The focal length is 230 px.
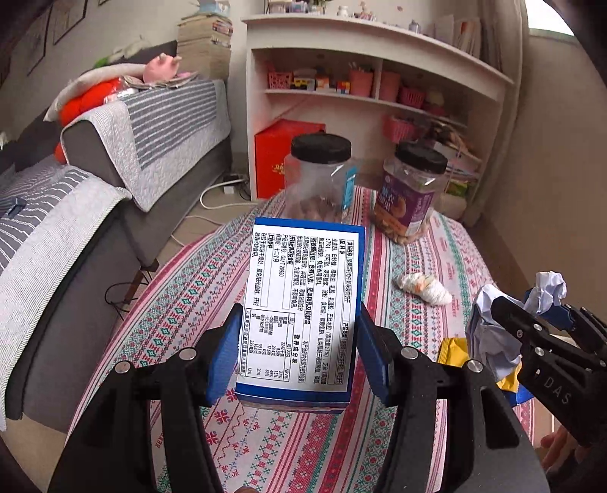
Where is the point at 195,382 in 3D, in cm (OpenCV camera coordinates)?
(-3.5, 4.5, 6.4)

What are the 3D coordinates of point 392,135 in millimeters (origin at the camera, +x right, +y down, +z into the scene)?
(438, -540, 940)

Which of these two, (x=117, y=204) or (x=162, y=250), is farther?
(x=162, y=250)

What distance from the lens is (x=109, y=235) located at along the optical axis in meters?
0.45

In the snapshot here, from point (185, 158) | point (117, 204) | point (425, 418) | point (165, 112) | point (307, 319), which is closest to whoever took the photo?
point (425, 418)

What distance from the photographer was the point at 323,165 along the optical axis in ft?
1.04

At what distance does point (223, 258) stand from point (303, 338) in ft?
0.95

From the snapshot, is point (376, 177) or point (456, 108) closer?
point (456, 108)

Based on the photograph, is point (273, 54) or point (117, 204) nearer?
point (117, 204)

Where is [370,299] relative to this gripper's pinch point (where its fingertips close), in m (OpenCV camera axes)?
(0.101, 0.034, 0.183)

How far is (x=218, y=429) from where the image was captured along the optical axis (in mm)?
177

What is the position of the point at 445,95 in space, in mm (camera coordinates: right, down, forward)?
(726, -769, 790)

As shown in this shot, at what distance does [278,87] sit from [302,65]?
0.596 feet

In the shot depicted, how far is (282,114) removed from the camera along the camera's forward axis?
0.99m

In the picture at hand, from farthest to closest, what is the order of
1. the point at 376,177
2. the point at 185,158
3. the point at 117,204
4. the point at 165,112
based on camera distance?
the point at 376,177, the point at 185,158, the point at 165,112, the point at 117,204

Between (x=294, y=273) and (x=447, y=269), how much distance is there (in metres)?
0.36

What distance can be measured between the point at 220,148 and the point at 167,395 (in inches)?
44.33

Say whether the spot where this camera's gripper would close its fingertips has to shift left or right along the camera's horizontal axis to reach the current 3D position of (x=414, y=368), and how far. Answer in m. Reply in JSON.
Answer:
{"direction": "right", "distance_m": 0.040}

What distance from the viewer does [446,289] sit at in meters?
0.32

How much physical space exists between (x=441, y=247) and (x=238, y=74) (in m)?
1.14

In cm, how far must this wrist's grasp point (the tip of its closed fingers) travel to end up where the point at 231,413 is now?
16.4

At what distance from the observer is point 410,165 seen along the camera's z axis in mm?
317

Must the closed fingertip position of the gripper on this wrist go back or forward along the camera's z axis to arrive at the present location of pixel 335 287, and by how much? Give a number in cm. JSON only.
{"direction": "back", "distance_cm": 2.2}

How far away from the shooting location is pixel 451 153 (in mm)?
731

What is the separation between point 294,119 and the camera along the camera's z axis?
104.7cm

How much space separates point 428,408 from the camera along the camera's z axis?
0.05 m

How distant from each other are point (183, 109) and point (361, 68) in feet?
2.47
